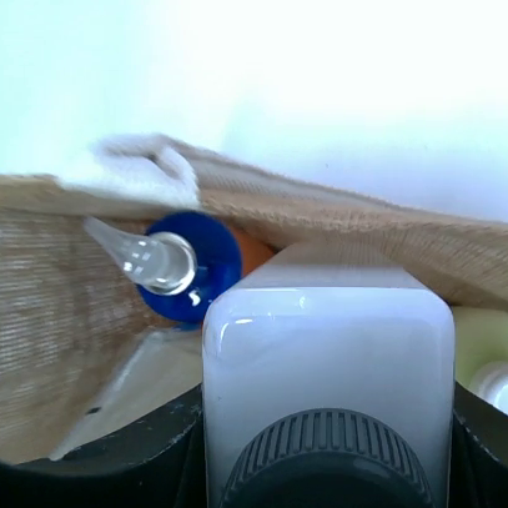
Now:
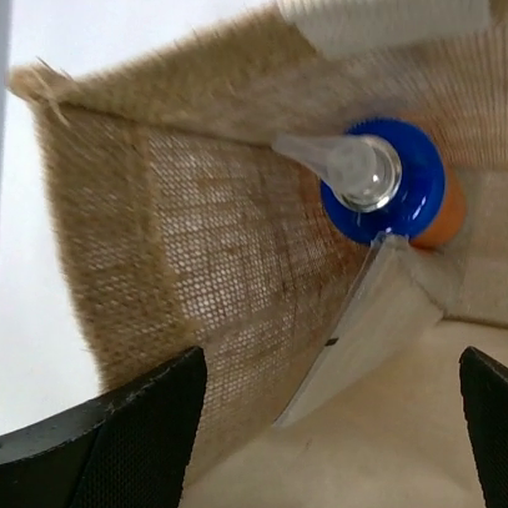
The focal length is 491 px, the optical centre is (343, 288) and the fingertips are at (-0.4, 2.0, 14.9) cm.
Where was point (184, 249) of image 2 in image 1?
out of view
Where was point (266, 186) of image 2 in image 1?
[76, 253]
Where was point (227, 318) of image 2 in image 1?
[6, 373]
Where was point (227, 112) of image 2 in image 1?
[34, 203]
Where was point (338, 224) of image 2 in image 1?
[142, 293]
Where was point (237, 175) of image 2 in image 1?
[44, 244]
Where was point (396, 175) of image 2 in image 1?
[192, 266]
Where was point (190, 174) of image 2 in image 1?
out of view
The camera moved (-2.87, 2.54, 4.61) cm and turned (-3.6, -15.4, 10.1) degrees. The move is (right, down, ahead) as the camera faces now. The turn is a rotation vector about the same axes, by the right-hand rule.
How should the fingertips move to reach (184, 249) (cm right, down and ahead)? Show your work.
Match in image 1: out of view, so can't triangulate
Estimated depth ≈ 14.2 cm
Right of the camera = (x − centre x) × depth / focal length = (184 − 343) × 14.2 / 491 = -4.6 cm
Down from the camera = (y − centre y) × depth / focal length = (249 − 288) × 14.2 / 491 = -1.1 cm
From the fingertips = (right, down, depth) − fingertips = (-4.6, -1.1, 14.2) − (-0.4, 2.0, 14.9) = (-4.2, -3.1, -0.7) cm
Would the fingertips close on that exact spot? no
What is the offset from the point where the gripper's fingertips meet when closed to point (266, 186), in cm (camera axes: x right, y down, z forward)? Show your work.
Match in image 1: (76, 253)
Lens distortion: small
With the camera's turn undone = (76, 253) rotated by (3.6, 15.4, -10.1) degrees = (223, 259)
Parallax in y = 259 − 186 = 73 px
Pixels from centre = 259 − 288 = -29 px
Depth = (focal length × move down − pixels from centre × move ahead) / parallax = (491 × 2.54 − (-29) × 4.61) / 73 = (1247.14 − (-133.69)) / 73 = 1380.83 / 73 = 18.9 cm
Right of the camera = (x − centre x) × depth / focal length = (266 − 343) × 18.9 / 491 = -3.0 cm
Down from the camera = (y − centre y) × depth / focal length = (186 − 288) × 18.9 / 491 = -3.9 cm
From the fingertips = (right, down, depth) − fingertips = (-3.0, -3.9, 18.9) − (-0.4, 2.0, 14.9) = (-2.6, -5.9, 4.0) cm
Would the fingertips close on that exact spot? no
